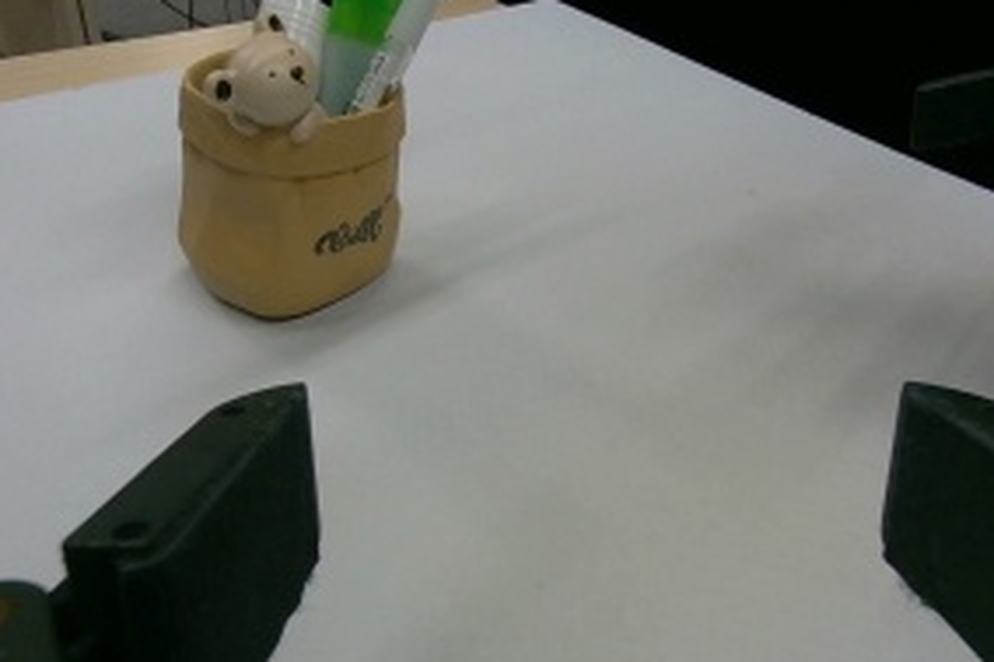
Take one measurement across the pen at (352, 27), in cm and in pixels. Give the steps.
Actual size ~ 2.2 cm
Opposite edges: (326, 22), (384, 34)
Apparent size = sqrt((384 - 326)**2 + (34 - 22)**2) = 59 px
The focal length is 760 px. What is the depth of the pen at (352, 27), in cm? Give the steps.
Distance from the camera = focal length * actual size / apparent size = 760 * 2.2 / 59 = 28.3 cm
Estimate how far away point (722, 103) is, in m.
0.551
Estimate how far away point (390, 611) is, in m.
0.209
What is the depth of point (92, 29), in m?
1.499
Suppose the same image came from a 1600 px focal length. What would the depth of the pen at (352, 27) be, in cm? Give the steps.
Distance from the camera = focal length * actual size / apparent size = 1600 * 2.2 / 59 = 59.7 cm
